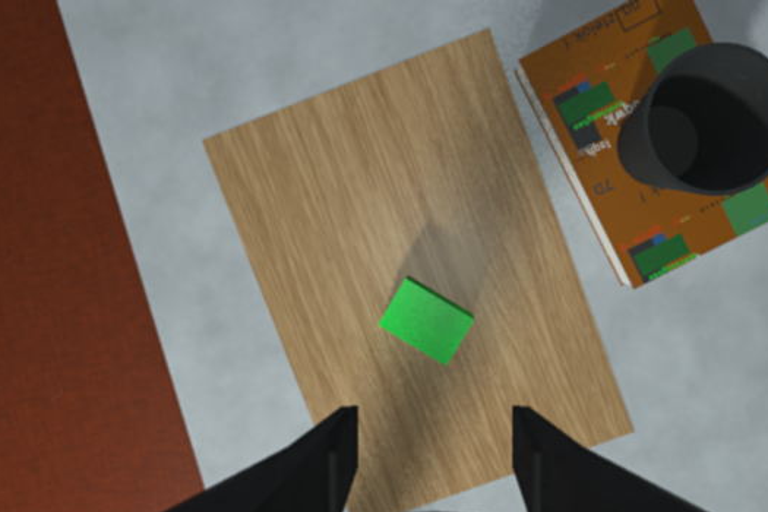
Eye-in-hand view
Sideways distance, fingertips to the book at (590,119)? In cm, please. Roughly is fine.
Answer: 12 cm right
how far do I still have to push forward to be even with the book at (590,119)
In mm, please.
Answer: around 245 mm
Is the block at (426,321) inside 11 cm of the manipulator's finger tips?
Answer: no
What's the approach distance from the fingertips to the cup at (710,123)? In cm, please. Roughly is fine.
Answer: around 22 cm
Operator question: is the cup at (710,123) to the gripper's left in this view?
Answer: no
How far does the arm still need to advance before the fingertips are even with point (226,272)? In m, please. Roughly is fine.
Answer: around 0.28 m
